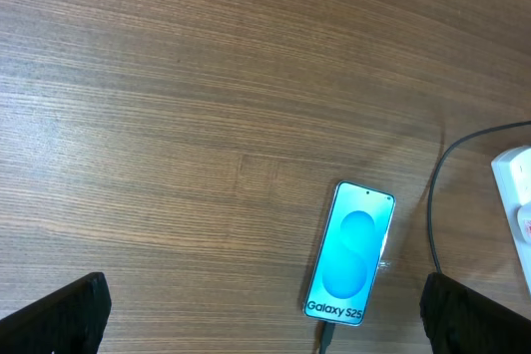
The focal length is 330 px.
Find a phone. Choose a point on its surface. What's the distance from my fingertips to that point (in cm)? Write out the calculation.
Where the fingertips would meet: pixel (265, 289), depth ≈ 9.5 cm
Phone: pixel (360, 215), depth ≈ 34.1 cm
Forward = object depth - fingertip depth = 34.1 - 9.5 = 24.6 cm
Right of the fingertips ≈ 9.7 cm
Down from the fingertips ≈ 0.9 cm
Distance = √(forward² + right² + down²) = √(24.6² + 9.7² + 0.9²) = 26.5 cm
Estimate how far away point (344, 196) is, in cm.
33.7
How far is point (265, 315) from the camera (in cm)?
33.1
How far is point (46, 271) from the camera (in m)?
0.282
